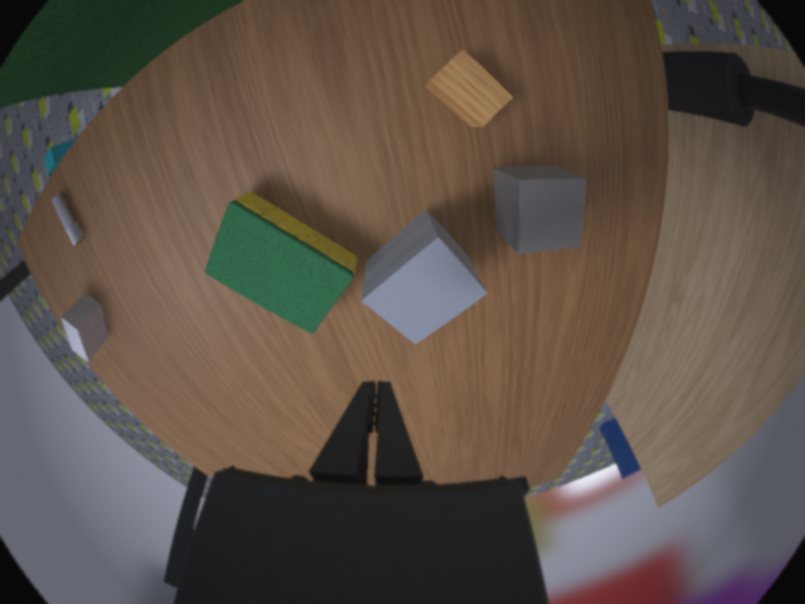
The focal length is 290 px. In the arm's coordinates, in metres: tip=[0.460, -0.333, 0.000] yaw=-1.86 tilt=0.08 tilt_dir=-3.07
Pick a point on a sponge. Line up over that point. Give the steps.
Sponge: at (279, 262)
Going straight down, the gripper lands at: (379, 303)
Offset right in the image ≈ -0.069 m
Offset up in the image ≈ 0.020 m
Image right, in the arm's axes = (cos(yaw), sin(yaw)) = (cos(-1.86), sin(-1.86)) = (-0.285, -0.958)
Image up, in the arm's axes = (-sin(yaw), cos(yaw)) = (0.958, -0.285)
Move = offset right · image right + offset up · image up = -0.069 · (-0.285, -0.958) + 0.020 · (0.958, -0.285) = (0.039, 0.060) m
Target = tip + move = (0.460, -0.333) + (0.039, 0.060) = (0.499, -0.273) m
Length of the move = √(0.039² + 0.060²) = 0.072 m
Lined up before the move (within 0.02 m)? 0.072 ≥ 0.02, so no
